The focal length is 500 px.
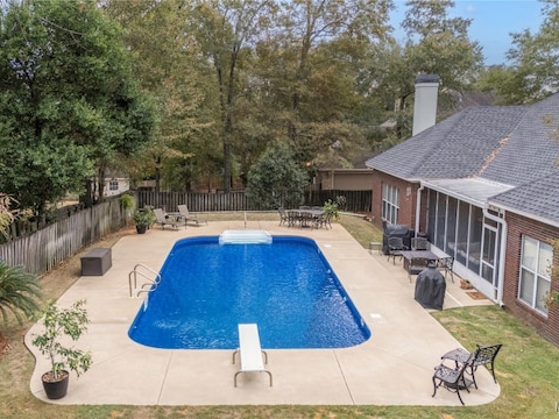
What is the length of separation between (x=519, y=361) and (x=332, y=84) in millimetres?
21809

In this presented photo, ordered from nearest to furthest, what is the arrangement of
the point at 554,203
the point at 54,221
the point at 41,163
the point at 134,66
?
the point at 554,203 < the point at 41,163 < the point at 54,221 < the point at 134,66

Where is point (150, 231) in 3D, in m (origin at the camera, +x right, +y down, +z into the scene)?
(-5.48, 0.92, 21.07)

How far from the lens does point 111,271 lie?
14234mm

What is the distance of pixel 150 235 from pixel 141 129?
5.56 m

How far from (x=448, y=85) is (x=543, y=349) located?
77.1 feet

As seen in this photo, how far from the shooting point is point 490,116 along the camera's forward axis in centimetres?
2028

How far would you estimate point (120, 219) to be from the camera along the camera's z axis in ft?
70.9

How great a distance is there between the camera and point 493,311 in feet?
38.2

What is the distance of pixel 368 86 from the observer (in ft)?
104

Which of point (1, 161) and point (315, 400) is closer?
point (315, 400)

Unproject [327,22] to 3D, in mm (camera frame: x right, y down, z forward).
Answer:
(2609, -10198, 27647)

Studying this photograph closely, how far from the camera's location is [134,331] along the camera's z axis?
34.4 feet

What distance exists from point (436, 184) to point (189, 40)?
1609cm

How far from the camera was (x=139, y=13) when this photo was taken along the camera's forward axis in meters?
21.1

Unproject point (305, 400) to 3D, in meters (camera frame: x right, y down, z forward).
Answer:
(0.37, 2.76, 7.28)

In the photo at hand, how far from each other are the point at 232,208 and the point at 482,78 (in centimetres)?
1882

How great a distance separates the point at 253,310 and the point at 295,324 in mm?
1327

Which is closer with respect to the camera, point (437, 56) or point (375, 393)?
point (375, 393)

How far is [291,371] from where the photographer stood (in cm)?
822

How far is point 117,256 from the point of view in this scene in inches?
634

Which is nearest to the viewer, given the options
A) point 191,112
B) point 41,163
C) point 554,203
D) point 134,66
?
point 554,203
